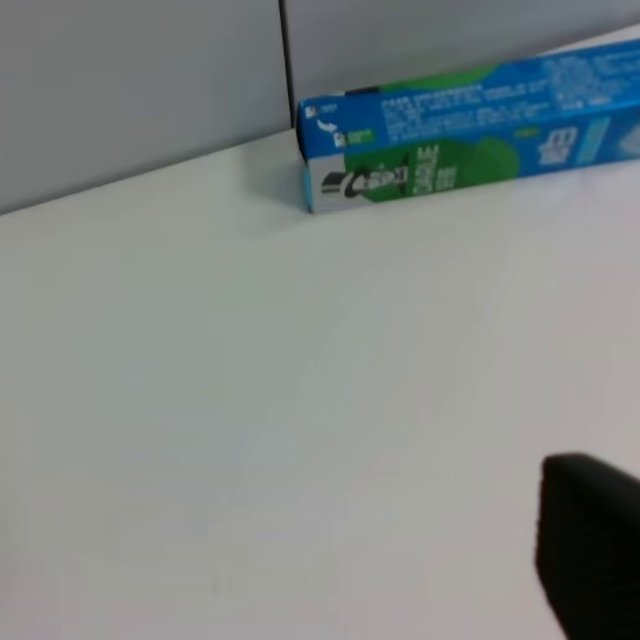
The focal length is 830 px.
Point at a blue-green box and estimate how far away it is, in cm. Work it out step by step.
Location: (468, 141)
Edges: (467, 71), (486, 183)
Span in pixels = √((486 − 467)² + (183 − 71)²) = 114 px
Actual span ≈ 6.6 cm
Depth = focal length × actual span / span in pixels = 830 × 6.6 / 114 = 48.1 cm
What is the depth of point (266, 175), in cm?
53.3
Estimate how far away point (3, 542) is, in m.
0.455
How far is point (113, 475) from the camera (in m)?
0.461
